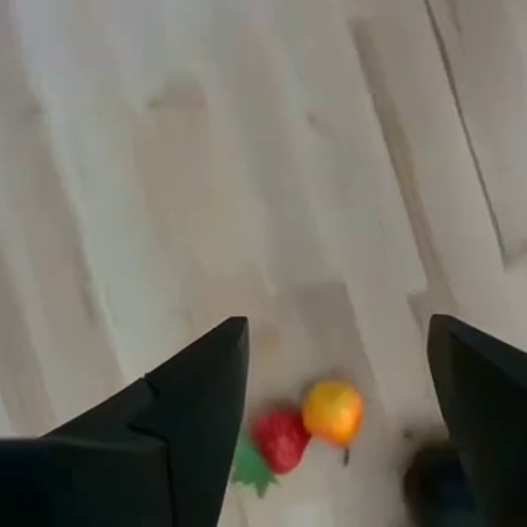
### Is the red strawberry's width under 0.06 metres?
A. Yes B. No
A

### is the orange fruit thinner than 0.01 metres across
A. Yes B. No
B

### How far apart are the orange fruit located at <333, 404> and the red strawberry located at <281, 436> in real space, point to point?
0.030 metres

